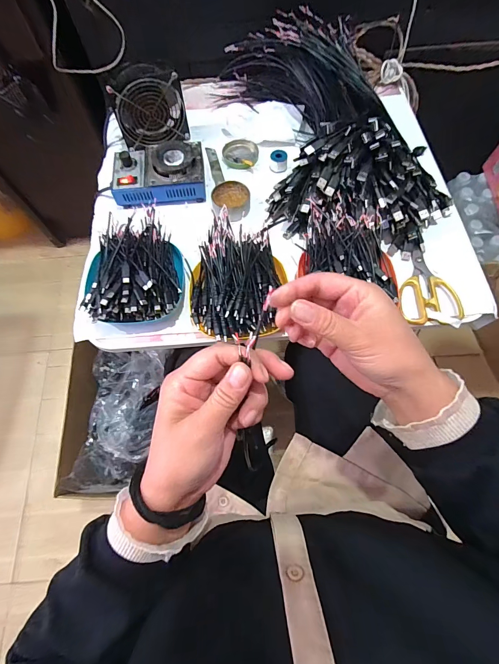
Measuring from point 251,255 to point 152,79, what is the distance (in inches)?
13.91

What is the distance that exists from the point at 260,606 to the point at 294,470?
0.233 metres

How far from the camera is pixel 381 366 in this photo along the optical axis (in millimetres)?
249

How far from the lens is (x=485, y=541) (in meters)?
0.267

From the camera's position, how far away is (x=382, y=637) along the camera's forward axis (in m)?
0.197

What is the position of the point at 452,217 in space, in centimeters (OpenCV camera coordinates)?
(33.1, -18.8, 54.1)

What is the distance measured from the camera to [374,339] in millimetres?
247

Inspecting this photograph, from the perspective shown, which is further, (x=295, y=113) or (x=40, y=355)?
(x=40, y=355)

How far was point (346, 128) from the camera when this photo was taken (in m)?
0.503

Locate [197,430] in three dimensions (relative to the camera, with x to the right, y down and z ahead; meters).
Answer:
(-0.036, 0.067, 0.227)

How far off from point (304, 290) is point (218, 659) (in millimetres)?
246

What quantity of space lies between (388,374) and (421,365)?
28mm

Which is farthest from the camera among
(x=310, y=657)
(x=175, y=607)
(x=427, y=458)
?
(x=427, y=458)

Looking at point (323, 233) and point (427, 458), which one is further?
point (323, 233)

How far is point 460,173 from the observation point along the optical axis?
95.9cm

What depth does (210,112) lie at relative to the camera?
655mm

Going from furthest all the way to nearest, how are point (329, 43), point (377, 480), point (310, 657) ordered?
point (329, 43) → point (377, 480) → point (310, 657)

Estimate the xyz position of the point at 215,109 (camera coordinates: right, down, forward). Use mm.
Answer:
(-67, -443, 658)

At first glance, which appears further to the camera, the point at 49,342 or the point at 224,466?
the point at 49,342

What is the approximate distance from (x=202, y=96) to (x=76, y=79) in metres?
0.283

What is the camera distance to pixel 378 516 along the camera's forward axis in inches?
12.51

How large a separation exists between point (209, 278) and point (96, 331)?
0.596 ft

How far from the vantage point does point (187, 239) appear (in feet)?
1.668
